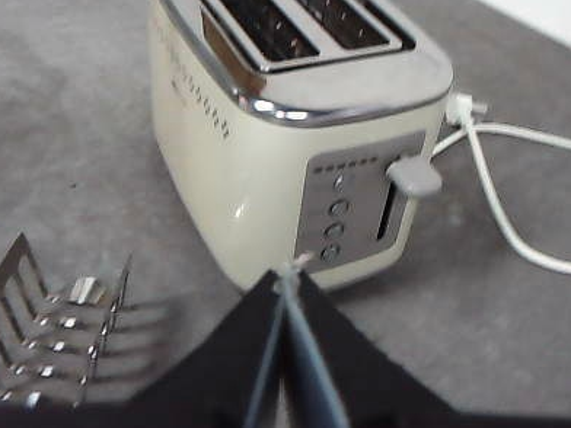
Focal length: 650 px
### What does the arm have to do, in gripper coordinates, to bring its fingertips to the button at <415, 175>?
7.2 cm right / 8.2 cm down / 24.8 cm forward.

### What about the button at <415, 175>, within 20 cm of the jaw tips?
No.

